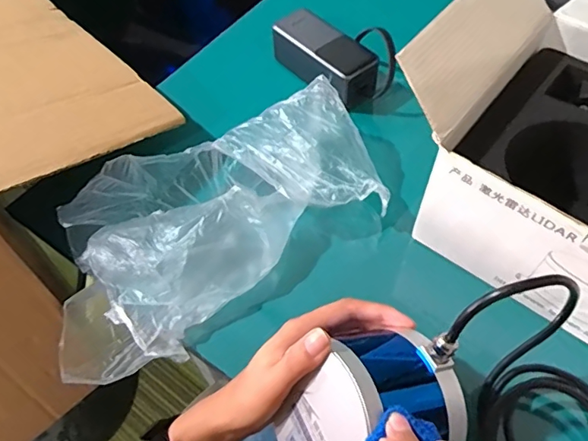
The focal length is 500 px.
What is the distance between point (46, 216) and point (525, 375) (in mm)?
485

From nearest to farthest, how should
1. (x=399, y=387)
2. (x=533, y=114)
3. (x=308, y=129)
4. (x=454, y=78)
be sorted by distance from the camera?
(x=399, y=387), (x=454, y=78), (x=533, y=114), (x=308, y=129)

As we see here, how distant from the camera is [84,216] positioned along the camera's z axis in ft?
1.394

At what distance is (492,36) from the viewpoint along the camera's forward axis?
40.3 centimetres

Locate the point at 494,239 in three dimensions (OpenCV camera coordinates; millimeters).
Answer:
(160, 16, 397)

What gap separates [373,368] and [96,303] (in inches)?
8.90

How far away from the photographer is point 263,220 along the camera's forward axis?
0.428m

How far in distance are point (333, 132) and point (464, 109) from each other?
0.408 ft

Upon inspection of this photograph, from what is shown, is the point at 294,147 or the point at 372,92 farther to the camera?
the point at 372,92

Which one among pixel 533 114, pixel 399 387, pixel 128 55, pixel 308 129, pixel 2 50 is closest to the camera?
pixel 399 387

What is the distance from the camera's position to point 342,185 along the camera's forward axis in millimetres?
451

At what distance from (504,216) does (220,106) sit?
0.428m

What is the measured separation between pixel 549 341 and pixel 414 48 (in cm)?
26.3

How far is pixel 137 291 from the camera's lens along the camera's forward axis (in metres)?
0.407

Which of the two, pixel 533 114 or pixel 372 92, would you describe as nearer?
pixel 533 114

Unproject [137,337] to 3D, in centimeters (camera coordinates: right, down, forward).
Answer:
(-12.3, 9.2, 39.1)

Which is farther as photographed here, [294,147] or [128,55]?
[128,55]

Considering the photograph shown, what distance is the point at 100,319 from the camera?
396 mm

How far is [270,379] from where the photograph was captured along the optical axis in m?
0.314

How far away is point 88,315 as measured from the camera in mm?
393

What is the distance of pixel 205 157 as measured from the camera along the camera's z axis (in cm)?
49.3

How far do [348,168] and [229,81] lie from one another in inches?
11.36

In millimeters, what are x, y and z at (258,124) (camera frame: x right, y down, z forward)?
(-34, -93, 478)
